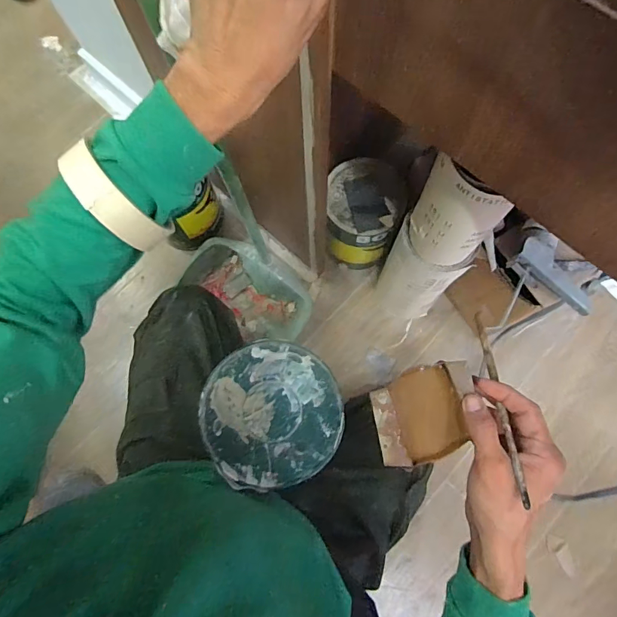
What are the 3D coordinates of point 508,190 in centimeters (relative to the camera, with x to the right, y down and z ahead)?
(17.4, -10.3, 36.8)

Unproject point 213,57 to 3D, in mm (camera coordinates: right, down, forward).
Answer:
(-59, -155, 260)

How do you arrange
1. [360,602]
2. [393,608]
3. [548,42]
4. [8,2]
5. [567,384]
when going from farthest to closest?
[8,2]
[567,384]
[393,608]
[360,602]
[548,42]

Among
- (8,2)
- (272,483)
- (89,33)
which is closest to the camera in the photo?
(272,483)

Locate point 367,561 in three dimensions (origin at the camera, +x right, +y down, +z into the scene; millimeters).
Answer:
(81, 344, 572)

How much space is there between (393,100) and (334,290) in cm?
58.9

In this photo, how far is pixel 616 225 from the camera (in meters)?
0.317

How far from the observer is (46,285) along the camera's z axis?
0.292 metres

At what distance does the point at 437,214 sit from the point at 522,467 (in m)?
0.323

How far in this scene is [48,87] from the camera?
3.835ft

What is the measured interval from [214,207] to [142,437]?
515mm

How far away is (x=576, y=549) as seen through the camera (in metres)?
0.825

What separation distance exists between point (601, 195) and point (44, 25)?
1.509 metres

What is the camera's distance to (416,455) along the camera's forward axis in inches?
15.44

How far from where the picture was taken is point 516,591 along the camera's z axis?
13.30 inches

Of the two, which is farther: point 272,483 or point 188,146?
point 272,483

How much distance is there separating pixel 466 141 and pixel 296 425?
350 millimetres

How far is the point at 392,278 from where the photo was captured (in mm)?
827

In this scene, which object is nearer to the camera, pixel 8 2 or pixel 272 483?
pixel 272 483

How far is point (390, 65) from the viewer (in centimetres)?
36.7

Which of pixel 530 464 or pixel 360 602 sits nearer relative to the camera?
pixel 530 464

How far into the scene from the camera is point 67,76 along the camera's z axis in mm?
1168

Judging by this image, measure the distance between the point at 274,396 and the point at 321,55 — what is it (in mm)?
370
